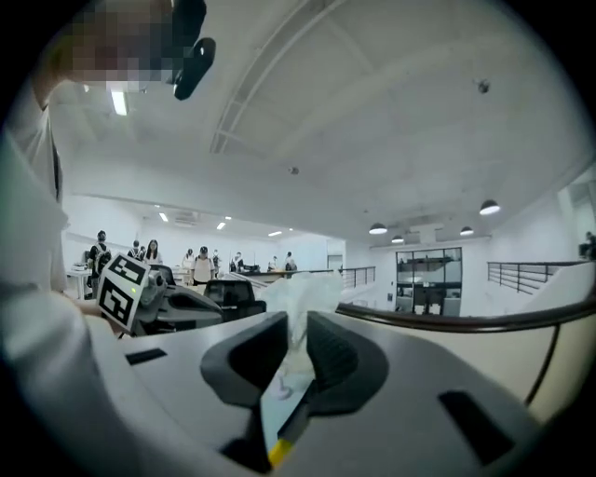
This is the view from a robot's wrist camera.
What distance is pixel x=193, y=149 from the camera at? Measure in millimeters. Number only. 2066
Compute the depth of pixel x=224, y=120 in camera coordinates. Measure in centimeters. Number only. 168.4
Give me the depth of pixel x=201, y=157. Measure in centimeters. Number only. 218.3
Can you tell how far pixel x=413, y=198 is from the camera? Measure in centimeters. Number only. 354.6
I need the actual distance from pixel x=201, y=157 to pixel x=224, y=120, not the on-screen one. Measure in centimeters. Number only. 92.7
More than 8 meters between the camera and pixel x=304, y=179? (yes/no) No
